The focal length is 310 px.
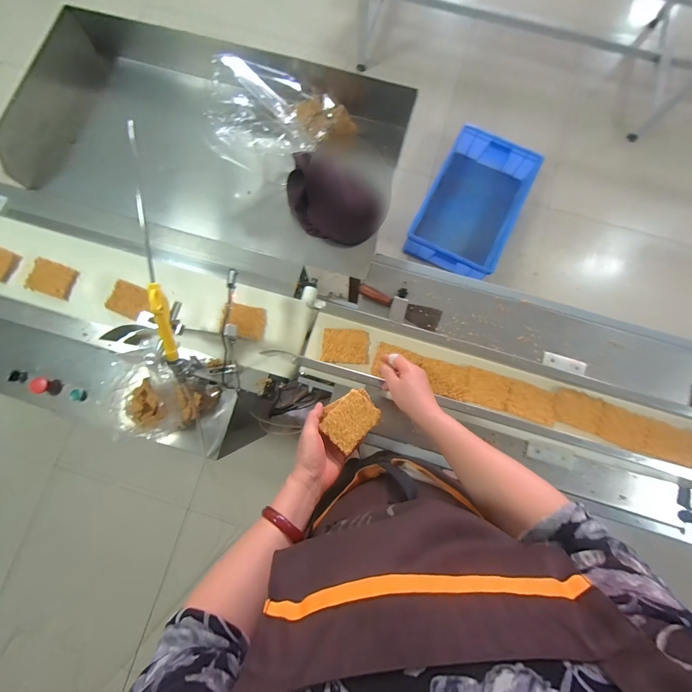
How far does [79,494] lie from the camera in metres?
1.294

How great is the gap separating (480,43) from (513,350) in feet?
6.015

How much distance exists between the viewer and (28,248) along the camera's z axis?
2.178 feet

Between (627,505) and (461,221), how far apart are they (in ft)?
4.310

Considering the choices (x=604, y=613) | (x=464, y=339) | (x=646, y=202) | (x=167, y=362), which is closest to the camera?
(x=604, y=613)

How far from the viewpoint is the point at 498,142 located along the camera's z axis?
1391mm

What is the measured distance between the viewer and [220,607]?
32.7 cm

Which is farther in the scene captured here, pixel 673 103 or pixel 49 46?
pixel 673 103

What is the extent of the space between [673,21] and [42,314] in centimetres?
276.6

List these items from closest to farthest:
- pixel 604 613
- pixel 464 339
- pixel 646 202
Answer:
pixel 604 613, pixel 464 339, pixel 646 202

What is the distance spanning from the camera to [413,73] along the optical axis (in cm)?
167.5

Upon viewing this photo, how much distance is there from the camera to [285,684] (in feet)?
0.568

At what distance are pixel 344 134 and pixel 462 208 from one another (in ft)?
3.323

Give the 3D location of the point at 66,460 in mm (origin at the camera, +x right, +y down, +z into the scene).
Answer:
(-1127, 462, 1236)

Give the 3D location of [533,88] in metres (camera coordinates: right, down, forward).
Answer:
(0.965, -1.325, 1.583)

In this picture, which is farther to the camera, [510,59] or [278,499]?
[510,59]

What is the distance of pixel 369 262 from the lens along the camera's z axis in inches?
25.48

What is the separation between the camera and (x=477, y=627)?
0.188 metres

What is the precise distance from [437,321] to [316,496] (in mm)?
405

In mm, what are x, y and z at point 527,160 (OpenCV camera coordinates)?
(824, -844, 1397)

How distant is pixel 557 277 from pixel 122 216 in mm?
1649

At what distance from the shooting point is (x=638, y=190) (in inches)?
60.44
